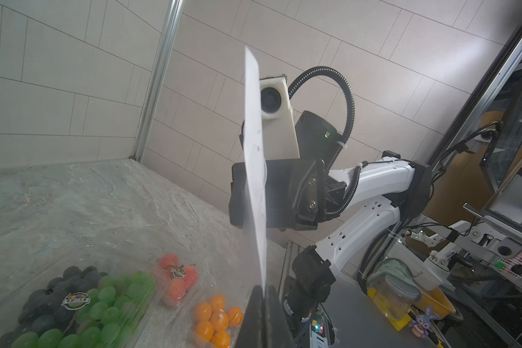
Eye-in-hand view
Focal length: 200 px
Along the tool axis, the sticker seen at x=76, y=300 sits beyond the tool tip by 8 cm.
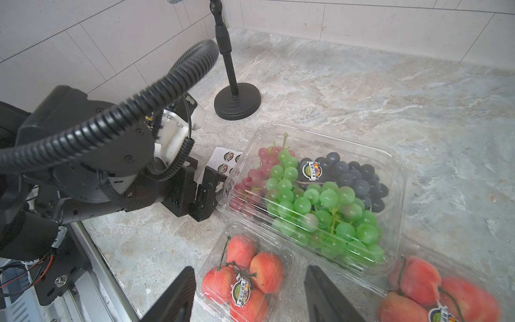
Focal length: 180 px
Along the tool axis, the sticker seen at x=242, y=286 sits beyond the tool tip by 7 cm.
